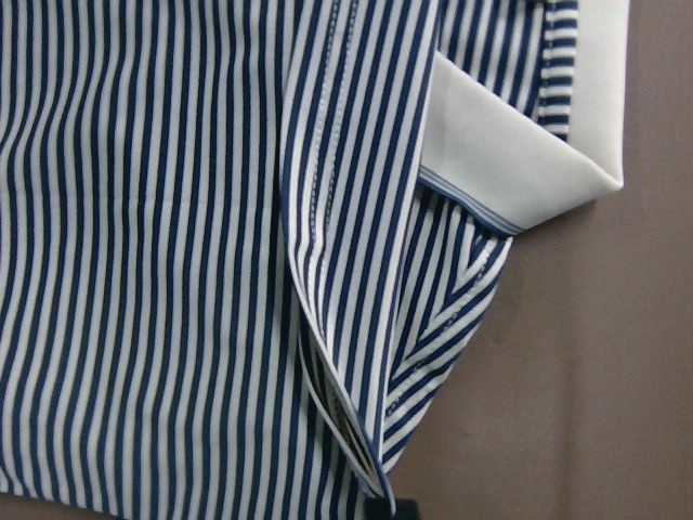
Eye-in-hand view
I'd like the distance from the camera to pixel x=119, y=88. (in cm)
18.4 cm
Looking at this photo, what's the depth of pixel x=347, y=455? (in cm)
18.0 cm
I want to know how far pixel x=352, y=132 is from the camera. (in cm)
17.9 cm
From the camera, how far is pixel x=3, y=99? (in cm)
18.9 cm
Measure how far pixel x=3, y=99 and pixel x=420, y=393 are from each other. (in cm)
19.3 cm
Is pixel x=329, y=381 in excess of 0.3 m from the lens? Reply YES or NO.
NO
